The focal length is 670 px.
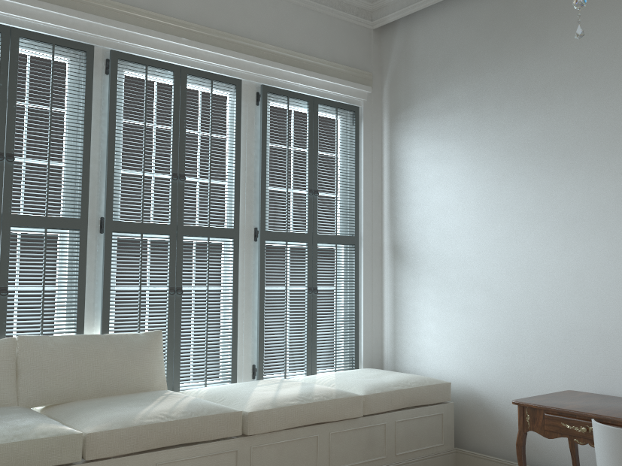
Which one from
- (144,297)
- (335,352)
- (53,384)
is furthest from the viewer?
(335,352)

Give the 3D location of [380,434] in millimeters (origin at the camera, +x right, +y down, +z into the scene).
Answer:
(398, 1157, 3845)

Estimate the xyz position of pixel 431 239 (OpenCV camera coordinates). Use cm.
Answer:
(83, 4, 461)

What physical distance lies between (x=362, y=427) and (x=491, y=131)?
201 cm

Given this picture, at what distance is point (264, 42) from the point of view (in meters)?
4.44

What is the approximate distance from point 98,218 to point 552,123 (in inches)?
105

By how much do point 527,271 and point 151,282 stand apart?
222 cm

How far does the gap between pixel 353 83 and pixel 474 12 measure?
98 cm

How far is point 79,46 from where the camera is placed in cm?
364

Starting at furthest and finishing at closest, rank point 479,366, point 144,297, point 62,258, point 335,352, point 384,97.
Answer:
point 384,97, point 335,352, point 479,366, point 144,297, point 62,258

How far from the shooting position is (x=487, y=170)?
4.26m

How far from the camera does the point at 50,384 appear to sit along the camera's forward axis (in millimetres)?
3306

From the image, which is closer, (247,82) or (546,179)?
(546,179)

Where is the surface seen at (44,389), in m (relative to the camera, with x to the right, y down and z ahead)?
(-1.30, 0.77, 3.29)

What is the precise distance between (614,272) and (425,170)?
1532mm

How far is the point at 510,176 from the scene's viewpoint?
4.12 m

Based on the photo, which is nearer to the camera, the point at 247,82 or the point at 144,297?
the point at 144,297

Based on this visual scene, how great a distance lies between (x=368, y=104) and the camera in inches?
197

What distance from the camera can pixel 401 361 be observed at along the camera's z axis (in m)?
4.77

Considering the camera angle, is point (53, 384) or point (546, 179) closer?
point (53, 384)

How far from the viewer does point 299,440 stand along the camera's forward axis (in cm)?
349

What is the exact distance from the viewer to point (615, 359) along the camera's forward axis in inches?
140

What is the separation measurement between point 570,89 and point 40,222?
3021mm
